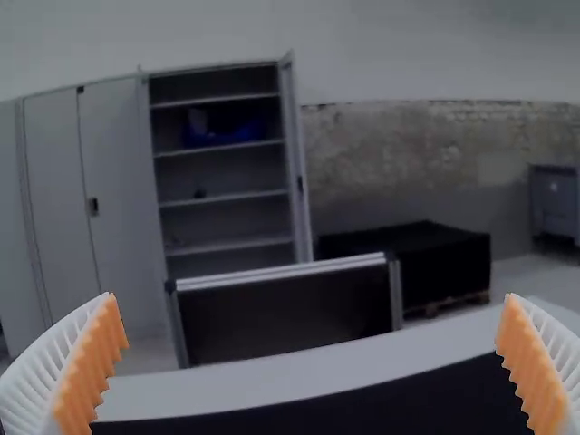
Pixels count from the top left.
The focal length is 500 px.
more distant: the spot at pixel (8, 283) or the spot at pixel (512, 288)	The spot at pixel (512, 288).
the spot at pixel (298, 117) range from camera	3.09 metres.
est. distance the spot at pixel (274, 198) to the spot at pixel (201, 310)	2.24 metres.
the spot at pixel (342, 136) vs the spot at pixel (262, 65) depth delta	0.56 metres.
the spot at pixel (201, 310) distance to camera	1.59 metres.
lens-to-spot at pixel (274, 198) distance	3.78 metres.
